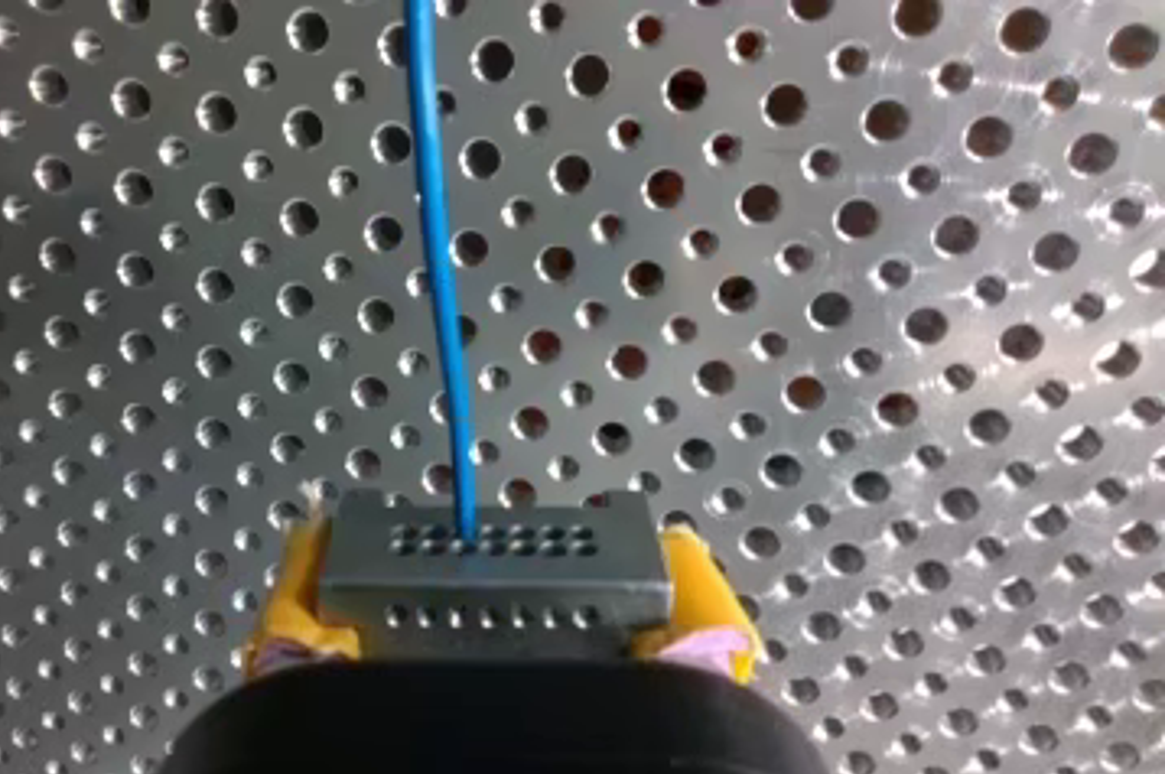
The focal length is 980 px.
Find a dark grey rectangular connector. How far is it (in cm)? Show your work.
Pixel: (545, 593)
Edges: (323, 573), (665, 573)
Span in pixels = 665 − 323 = 342 px
Actual span ≈ 4.1 cm
Distance from the camera = focal length × actual span ÷ span in pixels = 980 × 4.1 ÷ 342 = 11.7 cm
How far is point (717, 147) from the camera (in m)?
0.207
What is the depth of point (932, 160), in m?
0.199
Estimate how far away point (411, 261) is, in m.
0.225
